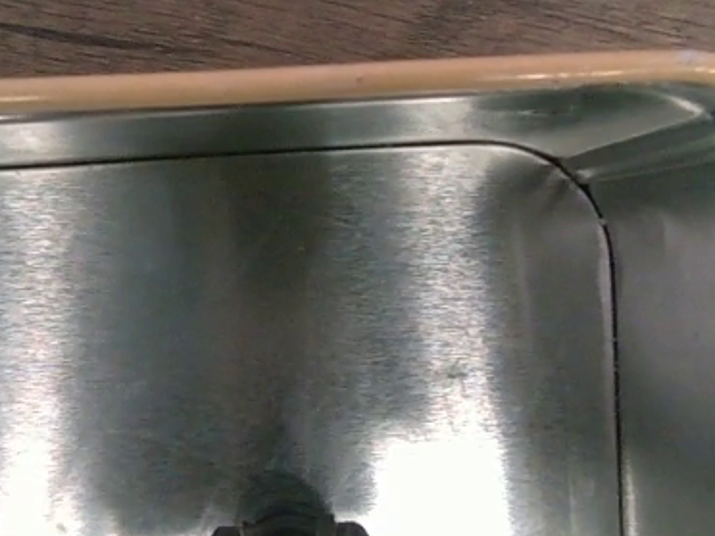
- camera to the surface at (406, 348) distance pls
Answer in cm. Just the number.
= 11.8
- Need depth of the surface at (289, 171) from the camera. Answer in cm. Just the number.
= 11.4
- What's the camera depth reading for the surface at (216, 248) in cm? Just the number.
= 11.3
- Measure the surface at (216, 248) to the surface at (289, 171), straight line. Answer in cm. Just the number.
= 1.6
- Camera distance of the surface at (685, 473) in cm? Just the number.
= 10.2
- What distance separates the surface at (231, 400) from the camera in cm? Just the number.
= 11.4
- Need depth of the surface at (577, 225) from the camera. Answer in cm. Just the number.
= 12.1
